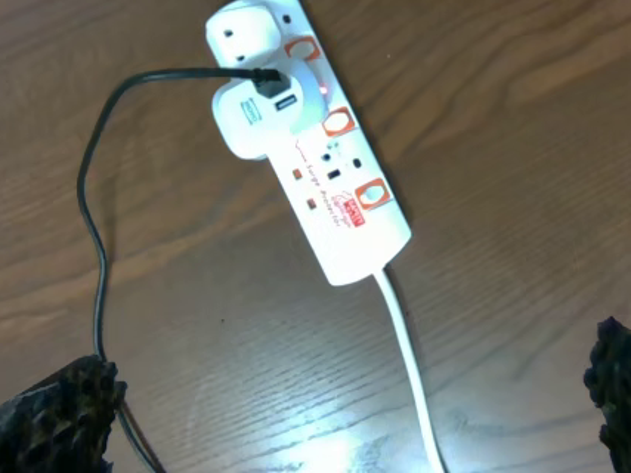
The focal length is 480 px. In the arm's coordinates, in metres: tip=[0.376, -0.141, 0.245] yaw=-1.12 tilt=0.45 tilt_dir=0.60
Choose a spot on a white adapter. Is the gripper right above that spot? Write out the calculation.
White adapter: at (293, 126)
Where the gripper would land: (358, 263)
Gap right in the picture ≈ -0.039 m
Gap up in the picture ≈ 0.087 m
Picture right, in the arm's axes = (cos(yaw), sin(yaw)) = (cos(-1.12), sin(-1.12)) = (0.436, -0.900)
Picture up, in the arm's axes = (-sin(yaw), cos(yaw)) = (0.900, 0.436)
Move = gap right * picture right + gap up * picture up = -0.039 * (0.436, -0.900) + 0.087 * (0.900, 0.436) = (0.061, 0.073) m
Target = tip + move = (0.376, -0.141) + (0.061, 0.073) = (0.437, -0.068) m
Length of the move = sqrt(0.061^2 + 0.073^2) = 0.095 m
Lined up (within 0.02 m)? 0.095 >= 0.02, so no
